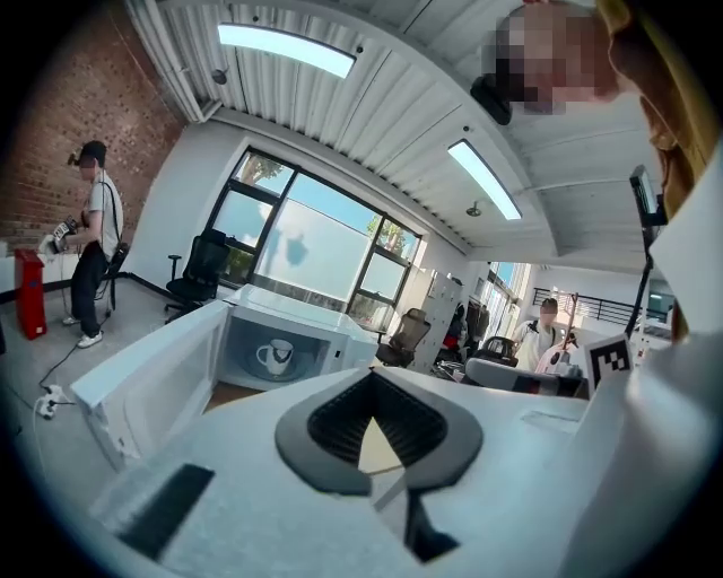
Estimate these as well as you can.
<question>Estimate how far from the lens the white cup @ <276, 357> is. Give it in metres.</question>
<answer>0.45</answer>
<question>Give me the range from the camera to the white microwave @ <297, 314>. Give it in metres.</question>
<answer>0.49</answer>
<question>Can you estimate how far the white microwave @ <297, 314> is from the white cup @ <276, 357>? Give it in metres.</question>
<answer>0.15</answer>
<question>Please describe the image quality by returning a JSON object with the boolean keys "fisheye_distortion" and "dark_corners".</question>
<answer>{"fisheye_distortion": true, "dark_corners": true}</answer>
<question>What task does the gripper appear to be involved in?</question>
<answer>Apparently placing a mug in, or retrieving it from, a microwave.</answer>
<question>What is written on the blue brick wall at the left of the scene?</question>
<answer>The brick wall at the left is reddish-brown rather than blue, and no writing is visible on it.</answer>
